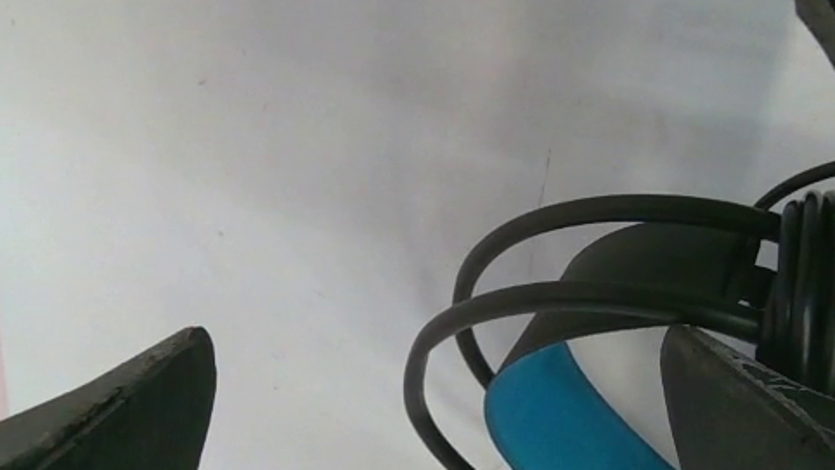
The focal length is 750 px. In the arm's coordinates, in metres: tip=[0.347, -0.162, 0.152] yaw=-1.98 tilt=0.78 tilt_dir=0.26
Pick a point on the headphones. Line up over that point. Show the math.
Headphones: at (579, 451)
Spot straight below the gripper: (508, 296)
Offset right in the image ~ -0.010 m (measured parallel to the ground, though from here the point appears right of the landing spot)
Offset up in the image ~ -0.087 m
Image right, in the arm's axes = (cos(yaw), sin(yaw)) = (cos(-1.98), sin(-1.98)) = (-0.398, -0.917)
Image up, in the arm's axes = (-sin(yaw), cos(yaw)) = (0.917, -0.398)
Move = offset right * image right + offset up * image up = -0.010 * (-0.398, -0.917) + (-0.087) * (0.917, -0.398) = (-0.076, 0.044) m
New position = tip + move = (0.347, -0.162) + (-0.076, 0.044) = (0.271, -0.118) m
Distance to move = sqrt((-0.076)**2 + 0.044**2) = 0.088 m
Already lined up (within 0.02 m)? 0.088 >= 0.02, so no
